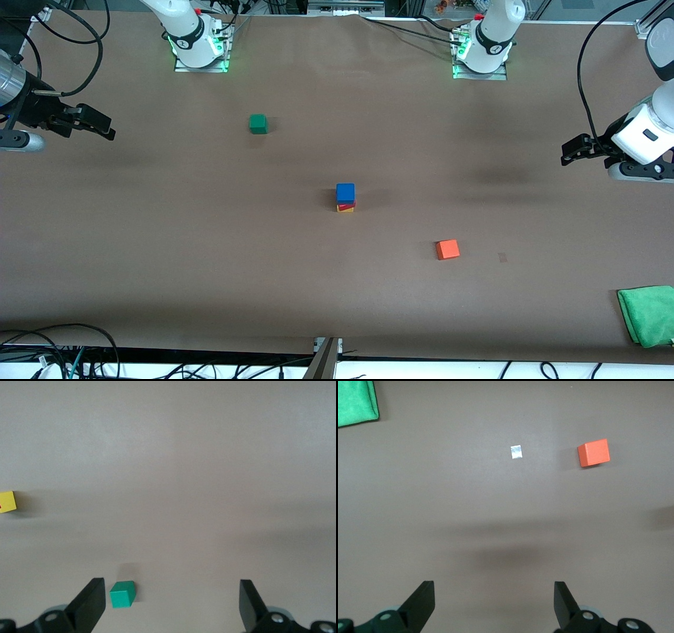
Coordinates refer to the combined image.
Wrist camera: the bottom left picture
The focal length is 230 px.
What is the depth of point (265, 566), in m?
0.601
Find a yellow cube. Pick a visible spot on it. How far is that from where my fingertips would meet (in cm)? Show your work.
Where the fingertips would meet: at (174, 585), depth: about 16.4 cm
Yellow cube: at (6, 502), depth: about 57.8 cm
Ahead = object depth - fingertip depth = 57.8 - 16.4 = 41.4 cm
Right of the fingertips: about -45.6 cm
Down from the fingertips: about -5.8 cm
Total distance = sqrt(ahead^2 + right^2 + down^2) = sqrt(41.4^2 + (-45.6)^2 + (-5.8)^2) = 61.9 cm
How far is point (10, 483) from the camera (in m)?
0.595
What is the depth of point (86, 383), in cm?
54.0
